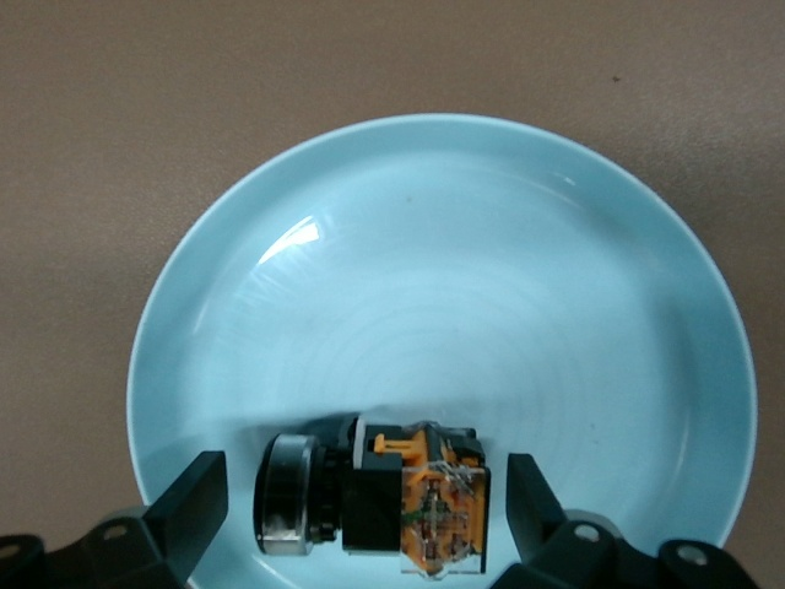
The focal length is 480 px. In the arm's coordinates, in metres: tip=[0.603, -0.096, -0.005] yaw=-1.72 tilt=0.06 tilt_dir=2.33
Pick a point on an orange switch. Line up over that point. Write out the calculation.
Orange switch: at (417, 503)
Spot straight below the gripper: (366, 479)
Offset right in the picture ≈ 0.018 m
Offset up in the picture ≈ 0.008 m (measured in the arm's xy plane; from this camera angle, the point appears below the landing spot)
Picture right, in the arm's axes = (cos(yaw), sin(yaw)) = (cos(-1.72), sin(-1.72)) = (-0.149, -0.989)
Picture up, in the arm's axes = (-sin(yaw), cos(yaw)) = (0.989, -0.149)
Move = offset right × picture right + offset up × picture up = 0.018 × (-0.149, -0.989) + 0.008 × (0.989, -0.149) = (0.005, -0.019) m
Target = tip + move = (0.603, -0.096) + (0.005, -0.019) = (0.608, -0.115) m
Length of the move = √(0.005² + (-0.019)²) = 0.01965 m
Lined up to begin with (within 0.02 m)? 0.01965 < 0.02, so yes
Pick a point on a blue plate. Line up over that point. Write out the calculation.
Blue plate: at (491, 282)
Spot straight below the gripper: (366, 479)
Offset right in the picture ≈ 0.041 m
Offset up in the picture ≈ 0.068 m
Picture right, in the arm's axes = (cos(yaw), sin(yaw)) = (cos(-1.72), sin(-1.72)) = (-0.149, -0.989)
Picture up, in the arm's axes = (-sin(yaw), cos(yaw)) = (0.989, -0.149)
Move = offset right × picture right + offset up × picture up = 0.041 × (-0.149, -0.989) + 0.068 × (0.989, -0.149) = (0.061, -0.051) m
Target = tip + move = (0.603, -0.096) + (0.061, -0.051) = (0.664, -0.147) m
Length of the move = √(0.061² + (-0.051)²) = 0.080 m
Lined up to begin with (within 0.02 m)? 0.080 ≥ 0.02, so no
